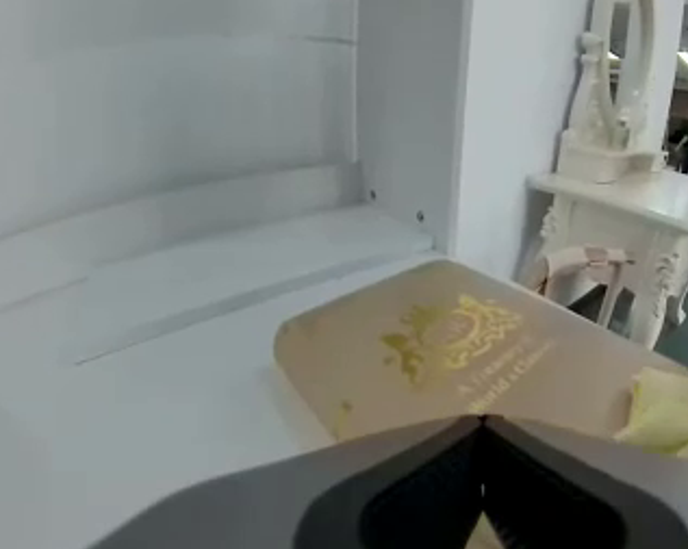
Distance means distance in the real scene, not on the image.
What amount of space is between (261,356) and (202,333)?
67 mm

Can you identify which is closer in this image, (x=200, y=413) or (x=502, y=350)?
(x=502, y=350)

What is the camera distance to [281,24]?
16.83 inches

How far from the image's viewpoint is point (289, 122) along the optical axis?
1.619 ft

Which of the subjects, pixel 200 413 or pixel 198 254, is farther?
pixel 198 254

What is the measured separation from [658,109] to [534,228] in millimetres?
1129

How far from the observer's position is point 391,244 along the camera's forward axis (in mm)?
401

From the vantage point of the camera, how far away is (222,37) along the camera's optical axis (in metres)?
0.41

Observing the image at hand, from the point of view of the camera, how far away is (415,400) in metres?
0.16

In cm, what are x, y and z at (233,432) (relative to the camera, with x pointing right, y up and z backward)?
(-7.3, -9.7, -20.6)

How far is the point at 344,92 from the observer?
50.3 centimetres

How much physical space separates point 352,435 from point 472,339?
0.293 feet

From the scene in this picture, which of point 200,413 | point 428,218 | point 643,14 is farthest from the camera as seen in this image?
point 643,14

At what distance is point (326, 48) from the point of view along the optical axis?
1.526 feet

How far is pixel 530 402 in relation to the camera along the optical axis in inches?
5.46

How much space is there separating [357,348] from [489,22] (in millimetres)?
701

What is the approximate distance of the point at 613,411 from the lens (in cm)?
11.9

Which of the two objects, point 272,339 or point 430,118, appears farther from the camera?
point 430,118

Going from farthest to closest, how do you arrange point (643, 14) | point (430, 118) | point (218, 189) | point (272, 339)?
point (643, 14) > point (218, 189) > point (430, 118) > point (272, 339)

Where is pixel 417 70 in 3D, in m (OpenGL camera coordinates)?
(0.073, 0.247, -0.353)

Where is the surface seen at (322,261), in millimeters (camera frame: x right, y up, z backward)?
(-24, 14, -375)

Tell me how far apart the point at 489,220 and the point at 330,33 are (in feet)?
1.80

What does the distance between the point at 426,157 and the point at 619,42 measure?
4.312 feet
